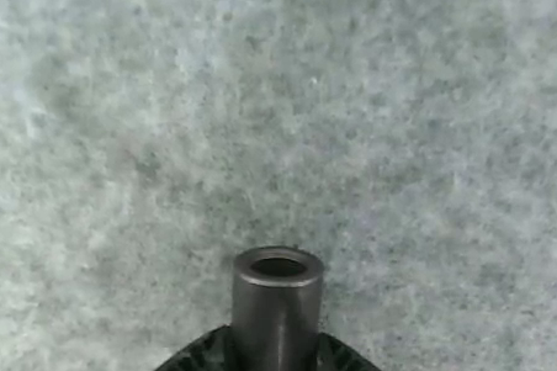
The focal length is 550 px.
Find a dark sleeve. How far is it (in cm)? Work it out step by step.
Position in the image: (276, 296)
Edges: (234, 333), (315, 338)
Apparent size = sqrt((315 - 234)^2 + (338 - 333)^2) = 81 px
Physical size: about 1.7 cm
Depth = focal length * physical size / apparent size = 550 * 1.7 / 81 = 11.5 cm
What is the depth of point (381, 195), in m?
0.13
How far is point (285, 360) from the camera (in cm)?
11.7
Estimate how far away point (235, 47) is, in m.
0.12
